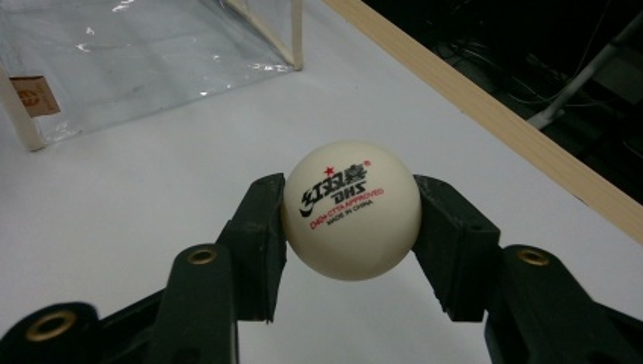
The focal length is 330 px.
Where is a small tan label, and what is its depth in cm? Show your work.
Location: (28, 96)
Opposite edges: (27, 78), (45, 115)
Span in the image = √((45 - 27)² + (115 - 78)²) = 41 px
Physical span ≈ 2.8 cm
Depth = focal length · physical span / span in the image = 330 · 2.8 / 41 = 22.5 cm
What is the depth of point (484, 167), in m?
0.311
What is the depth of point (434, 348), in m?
0.206
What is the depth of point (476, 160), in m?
0.316
